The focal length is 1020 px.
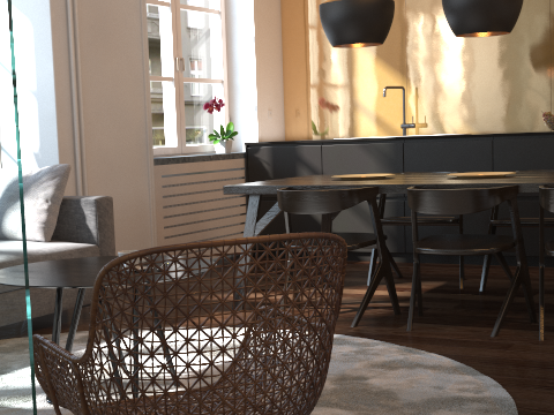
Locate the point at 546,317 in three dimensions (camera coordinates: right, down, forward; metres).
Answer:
(1.32, 0.54, 5.06)

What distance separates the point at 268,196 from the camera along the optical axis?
7.74 meters

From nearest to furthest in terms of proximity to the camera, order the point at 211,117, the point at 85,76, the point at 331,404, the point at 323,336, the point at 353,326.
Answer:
the point at 323,336, the point at 331,404, the point at 353,326, the point at 85,76, the point at 211,117

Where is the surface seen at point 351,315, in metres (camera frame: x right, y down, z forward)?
(0.38, 0.56, 5.28)

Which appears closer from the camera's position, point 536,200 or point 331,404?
point 331,404

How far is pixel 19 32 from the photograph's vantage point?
600 cm

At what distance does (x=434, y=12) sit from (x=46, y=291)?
13.3 ft

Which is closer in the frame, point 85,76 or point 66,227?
point 66,227

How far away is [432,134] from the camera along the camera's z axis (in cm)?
783

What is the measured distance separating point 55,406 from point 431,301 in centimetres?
330

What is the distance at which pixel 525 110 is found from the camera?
7493 millimetres

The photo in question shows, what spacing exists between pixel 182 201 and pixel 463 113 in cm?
223

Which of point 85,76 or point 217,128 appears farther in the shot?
point 217,128

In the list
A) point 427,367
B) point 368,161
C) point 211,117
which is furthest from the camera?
point 211,117

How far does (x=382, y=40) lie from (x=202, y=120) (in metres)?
49.5

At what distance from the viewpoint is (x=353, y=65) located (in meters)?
8.09

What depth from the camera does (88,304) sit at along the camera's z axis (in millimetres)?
5328

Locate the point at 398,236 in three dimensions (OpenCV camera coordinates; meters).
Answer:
(0.86, 0.21, 7.27)

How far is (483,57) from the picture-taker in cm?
761

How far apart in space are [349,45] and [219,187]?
202 centimetres

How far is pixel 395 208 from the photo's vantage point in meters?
7.26

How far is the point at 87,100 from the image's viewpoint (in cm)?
617

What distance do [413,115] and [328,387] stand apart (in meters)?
4.45
